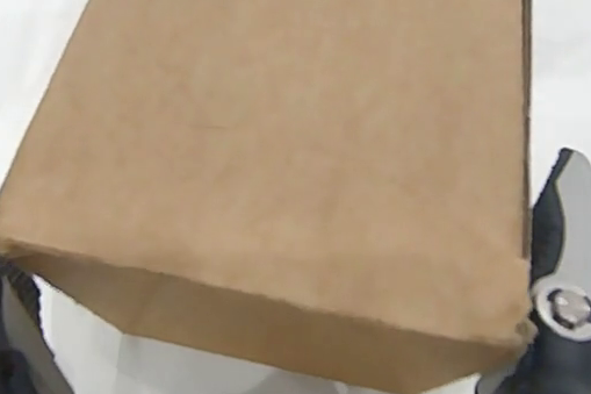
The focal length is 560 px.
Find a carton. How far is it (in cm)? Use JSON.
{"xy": [282, 136], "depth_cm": 8.8}
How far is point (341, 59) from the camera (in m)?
0.097
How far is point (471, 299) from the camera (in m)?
0.079
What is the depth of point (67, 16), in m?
0.207
